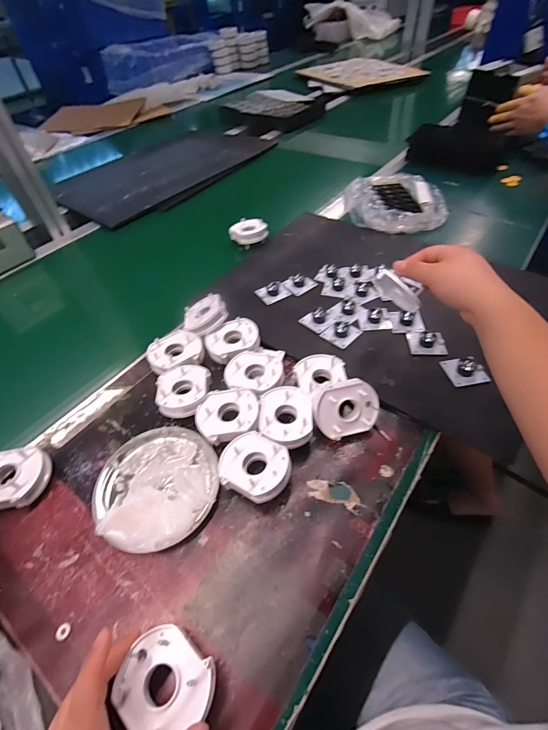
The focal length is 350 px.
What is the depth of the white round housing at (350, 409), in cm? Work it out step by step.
Opposite edges: (312, 408), (379, 408)
True size: about 7.5 cm
Size in pixels = 379 - 312 = 67 px
Distance from the camera = focal length * true size / size in pixels = 350 * 7.5 / 67 = 39.2 cm
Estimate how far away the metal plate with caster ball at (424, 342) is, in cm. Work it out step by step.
Opposite edges: (407, 343), (445, 343)
True size: about 5.0 cm
Size in pixels = 445 - 407 = 38 px
Distance from the camera = focal length * true size / size in pixels = 350 * 5.0 / 38 = 46.1 cm
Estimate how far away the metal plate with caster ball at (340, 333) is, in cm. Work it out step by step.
Opposite edges: (319, 334), (362, 332)
True size: about 6.0 cm
Size in pixels = sqrt((362 - 319)^2 + (334 - 332)^2) = 43 px
Distance from the camera = focal length * true size / size in pixels = 350 * 6.0 / 43 = 48.8 cm
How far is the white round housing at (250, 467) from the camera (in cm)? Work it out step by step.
Opposite edges: (222, 450), (287, 485)
True size: about 7.6 cm
Size in pixels = sqrt((287 - 222)^2 + (485 - 450)^2) = 74 px
Distance from the camera = focal length * true size / size in pixels = 350 * 7.6 / 74 = 35.9 cm
